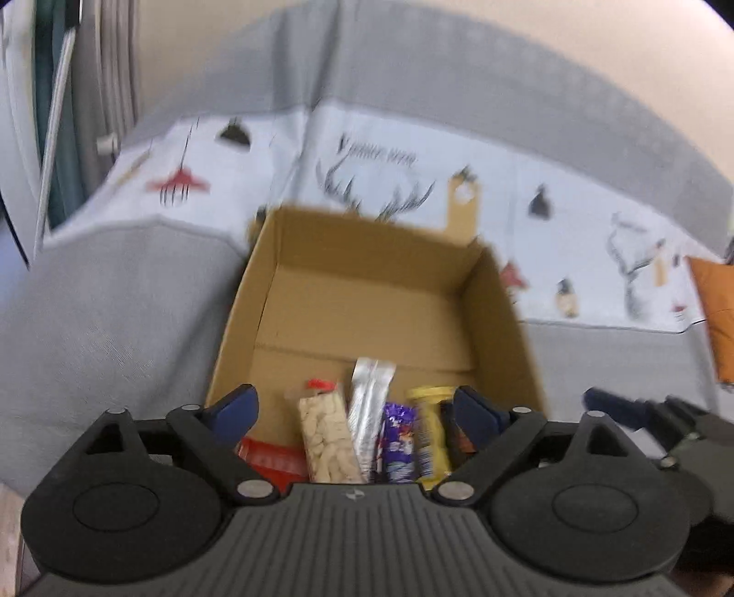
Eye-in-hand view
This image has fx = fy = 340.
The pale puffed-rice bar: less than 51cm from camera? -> Yes.
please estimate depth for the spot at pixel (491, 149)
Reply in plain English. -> 53.3cm, roughly.
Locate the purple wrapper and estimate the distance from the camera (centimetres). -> (399, 441), 30.1cm
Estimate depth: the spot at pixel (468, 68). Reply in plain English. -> I'd estimate 49.2cm.
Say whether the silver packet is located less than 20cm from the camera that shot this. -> No.
